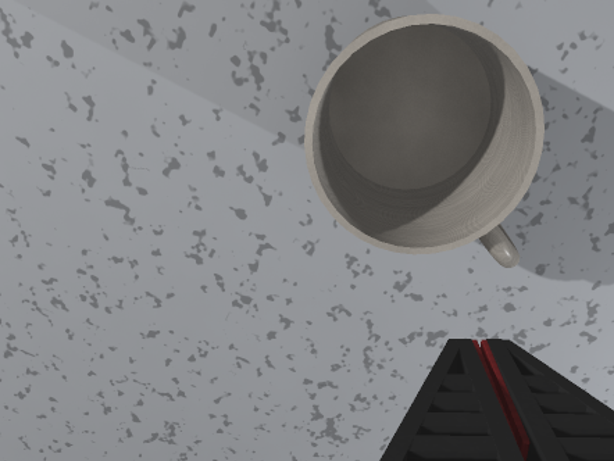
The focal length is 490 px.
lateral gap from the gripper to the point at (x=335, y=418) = Left 4.3 centimetres
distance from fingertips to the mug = 18.0 centimetres
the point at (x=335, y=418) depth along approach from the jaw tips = 19.4 centimetres
